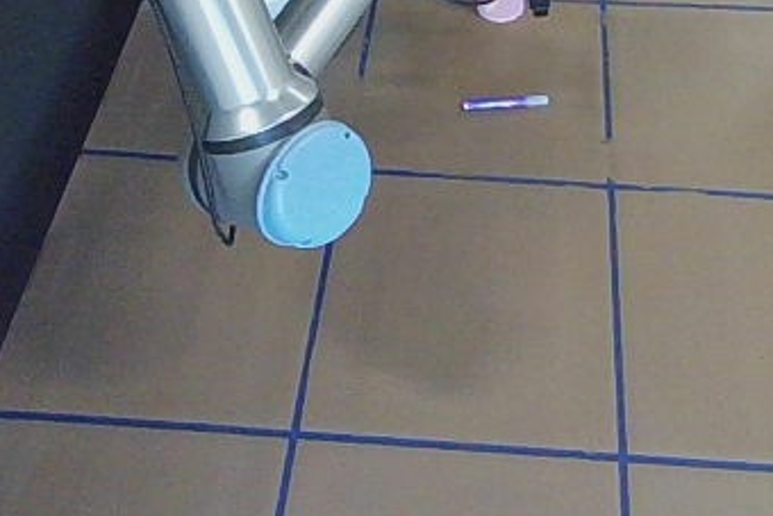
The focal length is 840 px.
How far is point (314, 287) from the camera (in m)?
1.141
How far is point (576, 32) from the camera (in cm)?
142.2
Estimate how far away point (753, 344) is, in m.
1.092
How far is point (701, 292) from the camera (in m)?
1.138
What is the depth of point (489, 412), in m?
1.036
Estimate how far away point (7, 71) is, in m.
1.225
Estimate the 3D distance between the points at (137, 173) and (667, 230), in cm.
78.1
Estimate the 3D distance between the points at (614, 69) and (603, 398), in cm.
57.4
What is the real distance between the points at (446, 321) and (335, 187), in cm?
41.0
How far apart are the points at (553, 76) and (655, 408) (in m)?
0.570
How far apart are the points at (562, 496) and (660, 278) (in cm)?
33.2
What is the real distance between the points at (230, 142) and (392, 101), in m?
0.636
